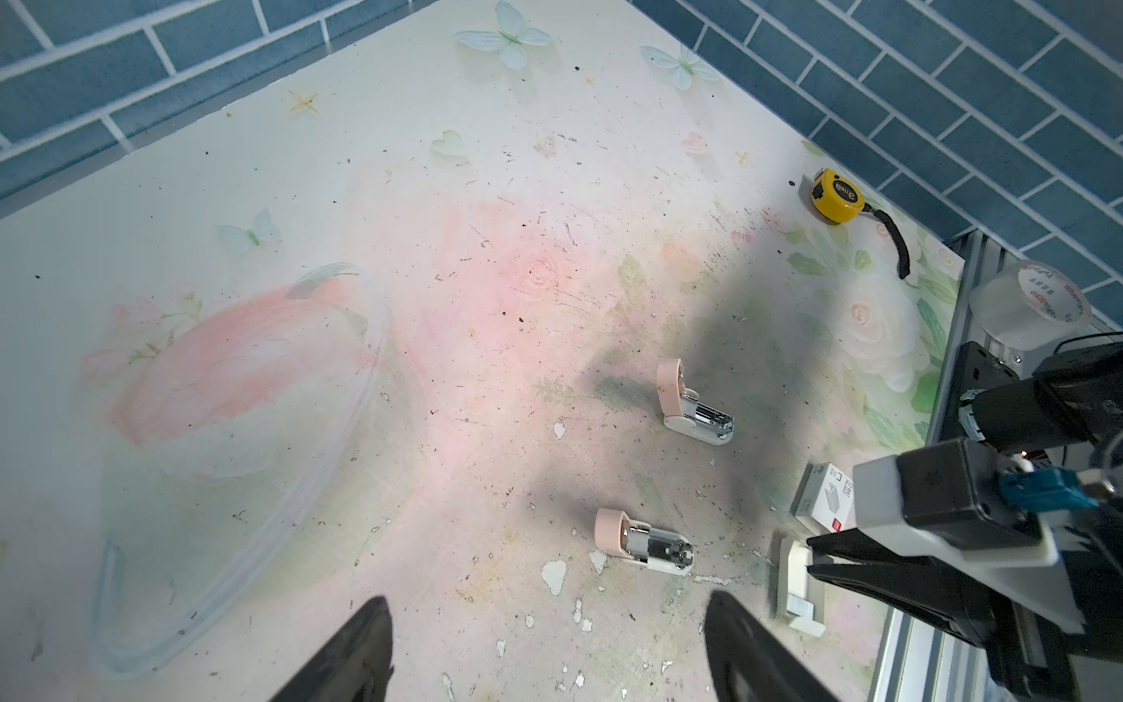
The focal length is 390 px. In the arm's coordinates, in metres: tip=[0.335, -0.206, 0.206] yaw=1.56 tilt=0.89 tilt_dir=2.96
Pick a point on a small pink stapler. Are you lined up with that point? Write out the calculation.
Small pink stapler: at (692, 417)
Where the gripper would land, going straight down: (481, 580)
Offset right in the picture ≈ 0.162 m
Offset up in the picture ≈ 0.111 m
Picture right, in the arm's axes = (cos(yaw), sin(yaw)) = (cos(1.56), sin(1.56)) = (0.011, 1.000)
Picture up, in the arm's axes = (-sin(yaw), cos(yaw)) = (-1.000, 0.011)
Move = offset right × picture right + offset up × picture up = 0.162 × (0.011, 1.000) + 0.111 × (-1.000, 0.011) = (-0.109, 0.163) m
Goal = tip + move = (0.335, -0.206) + (-0.109, 0.163) = (0.226, -0.043) m
Distance to move = √((-0.109)² + 0.163²) = 0.196 m
Lined up (within 0.02 m)? 0.196 ≥ 0.02, so no
